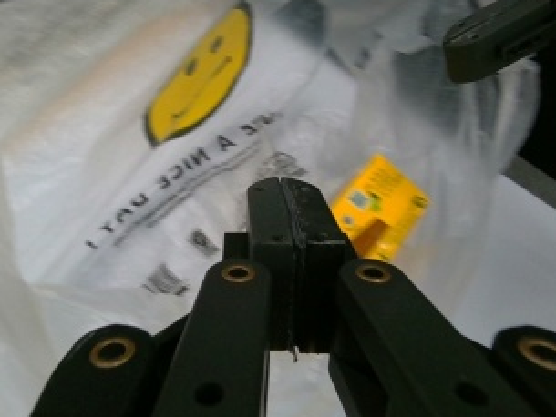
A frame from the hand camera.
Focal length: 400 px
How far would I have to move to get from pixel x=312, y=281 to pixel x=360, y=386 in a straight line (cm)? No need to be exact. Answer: 2 centimeters
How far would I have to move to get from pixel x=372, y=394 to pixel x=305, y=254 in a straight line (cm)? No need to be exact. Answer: 3 centimeters
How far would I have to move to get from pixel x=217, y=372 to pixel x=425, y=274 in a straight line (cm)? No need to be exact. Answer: 31 centimeters
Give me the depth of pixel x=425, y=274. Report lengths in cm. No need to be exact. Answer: 34 centimeters
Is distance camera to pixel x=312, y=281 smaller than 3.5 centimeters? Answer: no
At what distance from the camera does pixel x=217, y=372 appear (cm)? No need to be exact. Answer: 5 centimeters
